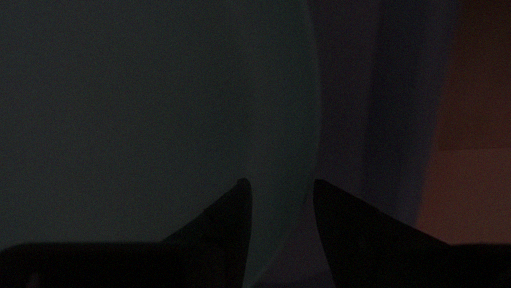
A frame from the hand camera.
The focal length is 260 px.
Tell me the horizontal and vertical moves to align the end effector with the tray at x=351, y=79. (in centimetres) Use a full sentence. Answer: Pointing the fingers straight at the tray at x=351, y=79 calls for a shift of 3.5 cm right and 4.2 cm up.
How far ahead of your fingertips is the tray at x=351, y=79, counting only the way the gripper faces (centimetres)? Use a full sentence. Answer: The fingertips would draw level with the tray at x=351, y=79 after a forward move of 3.0 cm.
